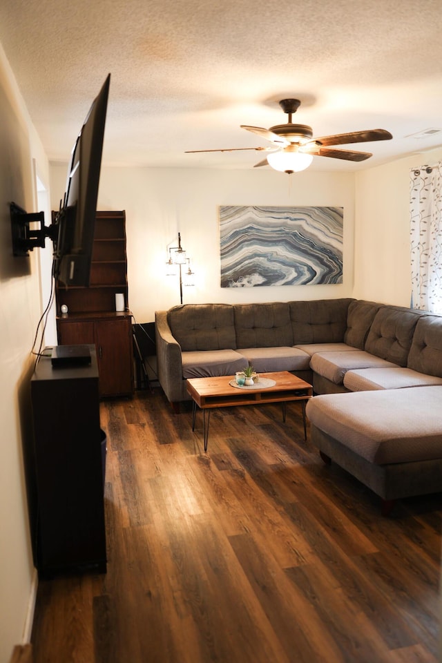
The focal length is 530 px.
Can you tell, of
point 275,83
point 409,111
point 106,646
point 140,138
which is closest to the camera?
point 106,646

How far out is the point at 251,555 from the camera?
2570mm

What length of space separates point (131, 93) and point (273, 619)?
2744 millimetres

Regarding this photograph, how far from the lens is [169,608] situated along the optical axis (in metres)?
2.21

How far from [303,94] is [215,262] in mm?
2867

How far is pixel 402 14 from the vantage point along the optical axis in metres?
2.09

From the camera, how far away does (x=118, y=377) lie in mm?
5227

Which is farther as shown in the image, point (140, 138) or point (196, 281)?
point (196, 281)

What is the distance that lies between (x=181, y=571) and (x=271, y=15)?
7.84ft

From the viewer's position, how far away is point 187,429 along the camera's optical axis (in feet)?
14.5

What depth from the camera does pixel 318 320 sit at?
19.2 feet

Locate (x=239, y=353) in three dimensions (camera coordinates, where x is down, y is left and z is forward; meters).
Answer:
(0.22, -0.19, 5.29)

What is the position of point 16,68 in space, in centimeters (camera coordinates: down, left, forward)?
(-128, 100, 261)

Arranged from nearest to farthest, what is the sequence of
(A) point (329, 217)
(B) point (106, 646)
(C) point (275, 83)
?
(B) point (106, 646)
(C) point (275, 83)
(A) point (329, 217)

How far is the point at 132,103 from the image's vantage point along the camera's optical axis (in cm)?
324

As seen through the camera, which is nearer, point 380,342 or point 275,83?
point 275,83

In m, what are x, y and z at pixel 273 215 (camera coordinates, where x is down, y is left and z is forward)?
(-1.29, -0.58, 5.93)

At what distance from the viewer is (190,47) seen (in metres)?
2.36

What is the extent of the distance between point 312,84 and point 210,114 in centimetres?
83

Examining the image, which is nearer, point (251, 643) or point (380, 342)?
point (251, 643)

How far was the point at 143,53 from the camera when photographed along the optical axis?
7.98 ft

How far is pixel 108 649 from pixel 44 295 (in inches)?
106

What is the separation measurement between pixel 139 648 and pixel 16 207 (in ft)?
6.07
